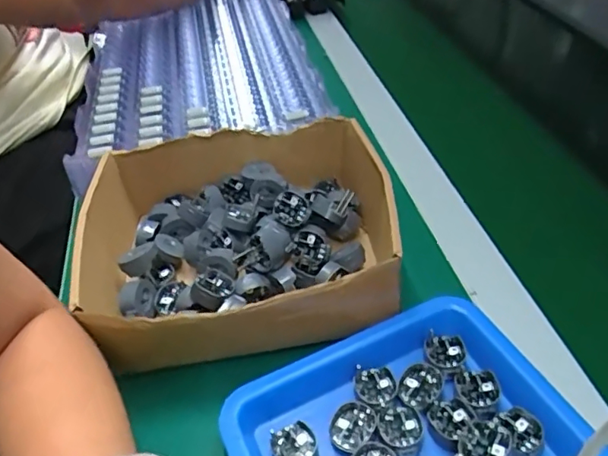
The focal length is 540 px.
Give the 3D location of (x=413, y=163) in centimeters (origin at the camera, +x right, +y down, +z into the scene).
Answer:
(11.7, -6.9, 57.6)

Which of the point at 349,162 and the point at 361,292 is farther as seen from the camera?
the point at 349,162

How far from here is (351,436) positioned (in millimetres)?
307

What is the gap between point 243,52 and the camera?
612 mm

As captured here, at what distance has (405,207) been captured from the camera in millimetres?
465

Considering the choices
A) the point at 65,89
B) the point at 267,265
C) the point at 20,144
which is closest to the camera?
the point at 267,265

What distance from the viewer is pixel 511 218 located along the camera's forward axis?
1391mm

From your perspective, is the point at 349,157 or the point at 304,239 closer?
the point at 304,239

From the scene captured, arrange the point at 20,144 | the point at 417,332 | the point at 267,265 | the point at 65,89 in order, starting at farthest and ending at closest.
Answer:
the point at 65,89 → the point at 20,144 → the point at 267,265 → the point at 417,332

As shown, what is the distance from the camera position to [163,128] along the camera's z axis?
491 millimetres

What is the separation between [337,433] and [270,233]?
0.492 ft

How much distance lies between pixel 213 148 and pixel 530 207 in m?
1.166

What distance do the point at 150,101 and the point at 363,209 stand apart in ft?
0.780

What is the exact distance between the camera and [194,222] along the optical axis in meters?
0.436

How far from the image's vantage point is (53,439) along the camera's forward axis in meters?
0.261

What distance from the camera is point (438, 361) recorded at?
0.337 m

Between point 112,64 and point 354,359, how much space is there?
440 millimetres

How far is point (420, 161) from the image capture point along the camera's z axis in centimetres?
56.0

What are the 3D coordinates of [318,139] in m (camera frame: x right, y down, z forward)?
(0.012, -0.076, 0.465)

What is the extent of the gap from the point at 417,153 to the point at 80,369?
0.392m

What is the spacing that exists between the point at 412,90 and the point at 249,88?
0.758m

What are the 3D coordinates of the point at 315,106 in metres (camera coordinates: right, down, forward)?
(0.010, -0.113, 0.502)
